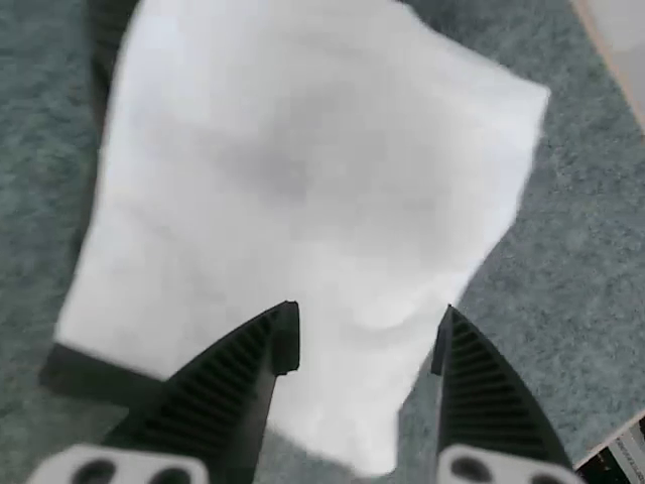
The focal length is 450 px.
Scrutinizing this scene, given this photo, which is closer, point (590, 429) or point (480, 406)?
point (480, 406)

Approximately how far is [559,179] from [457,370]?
7.30 inches

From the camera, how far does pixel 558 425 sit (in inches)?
10.14

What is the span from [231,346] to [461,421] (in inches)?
2.15

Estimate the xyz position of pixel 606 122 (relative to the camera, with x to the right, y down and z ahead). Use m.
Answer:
(0.150, -0.066, 0.249)

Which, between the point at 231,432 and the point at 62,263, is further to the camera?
the point at 62,263

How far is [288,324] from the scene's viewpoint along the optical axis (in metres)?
0.123

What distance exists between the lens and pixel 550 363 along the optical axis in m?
0.254

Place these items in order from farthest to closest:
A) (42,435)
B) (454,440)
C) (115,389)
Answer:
(42,435)
(115,389)
(454,440)

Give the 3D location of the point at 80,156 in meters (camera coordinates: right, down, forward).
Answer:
(-0.115, -0.039, 0.208)

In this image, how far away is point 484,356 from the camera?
0.346 ft

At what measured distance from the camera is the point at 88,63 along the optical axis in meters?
0.206

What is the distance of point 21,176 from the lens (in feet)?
0.671

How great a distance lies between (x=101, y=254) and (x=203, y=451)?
12.9 cm

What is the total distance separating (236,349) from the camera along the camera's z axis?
0.109 meters

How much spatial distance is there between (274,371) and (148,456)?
0.045 meters

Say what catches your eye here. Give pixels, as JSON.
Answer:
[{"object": "white shirt", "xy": [303, 171]}]

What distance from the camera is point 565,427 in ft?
0.848
